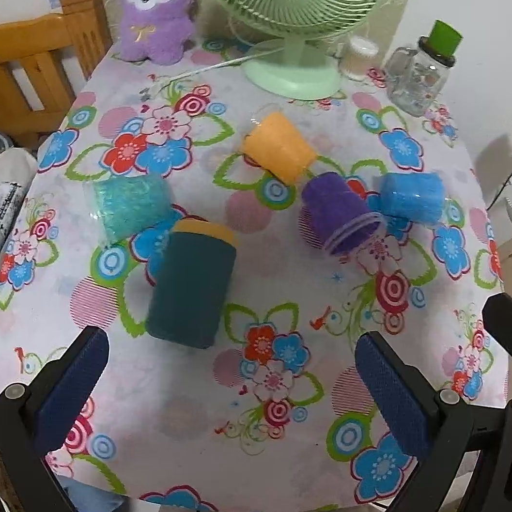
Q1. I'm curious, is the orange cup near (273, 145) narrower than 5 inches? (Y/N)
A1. Y

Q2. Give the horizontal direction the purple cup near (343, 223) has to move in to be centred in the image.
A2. left

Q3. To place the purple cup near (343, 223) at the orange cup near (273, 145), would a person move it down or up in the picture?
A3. up

